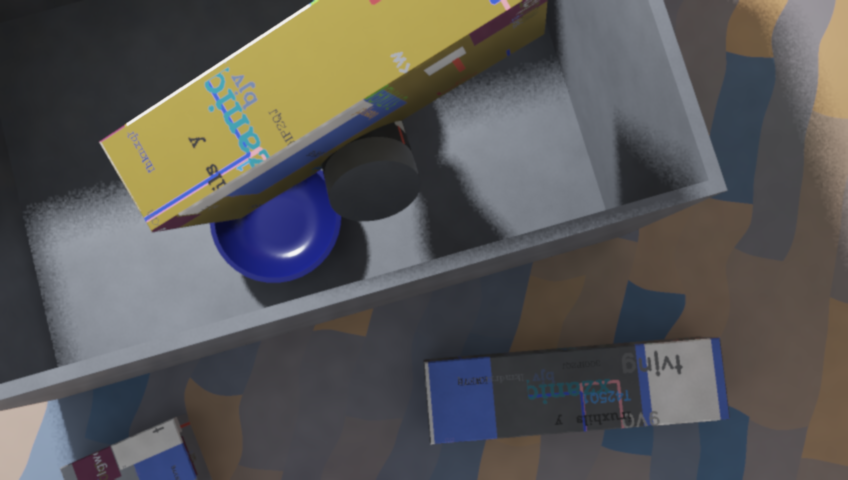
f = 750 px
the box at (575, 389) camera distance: 44.2 centimeters
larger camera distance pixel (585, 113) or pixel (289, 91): pixel (585, 113)
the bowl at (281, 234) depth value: 48.3 centimeters
